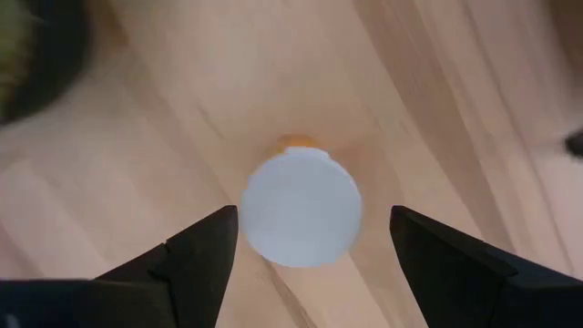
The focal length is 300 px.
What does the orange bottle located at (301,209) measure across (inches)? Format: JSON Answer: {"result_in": 1.8}
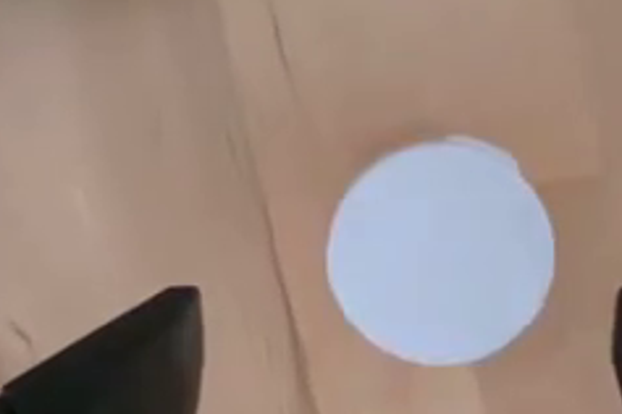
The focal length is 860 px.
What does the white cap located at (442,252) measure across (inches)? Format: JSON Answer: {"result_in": 1.8}
